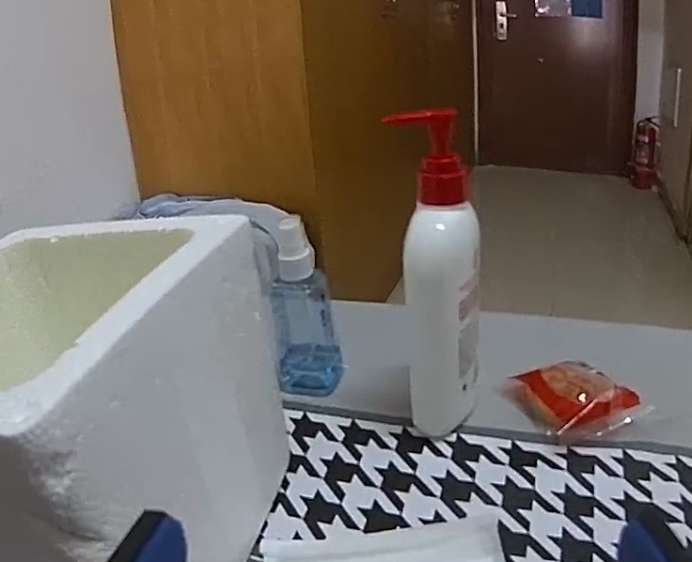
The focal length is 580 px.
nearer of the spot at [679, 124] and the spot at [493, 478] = spot at [493, 478]
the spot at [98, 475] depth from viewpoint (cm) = 16.8
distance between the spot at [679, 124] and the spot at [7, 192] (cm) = 294.6
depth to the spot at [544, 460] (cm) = 32.2
